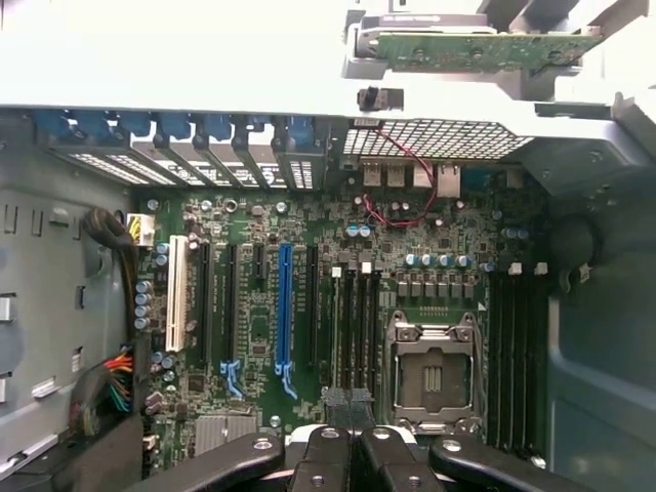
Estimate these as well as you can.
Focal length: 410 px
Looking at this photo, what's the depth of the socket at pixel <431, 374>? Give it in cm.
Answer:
31.3 cm
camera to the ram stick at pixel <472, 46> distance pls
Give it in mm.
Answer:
274 mm
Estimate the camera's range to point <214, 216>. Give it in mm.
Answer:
316 mm
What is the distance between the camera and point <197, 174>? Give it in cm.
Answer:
27.0 cm
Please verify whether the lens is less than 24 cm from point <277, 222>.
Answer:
no
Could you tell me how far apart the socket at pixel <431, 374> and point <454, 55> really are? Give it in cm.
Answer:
23.8 cm
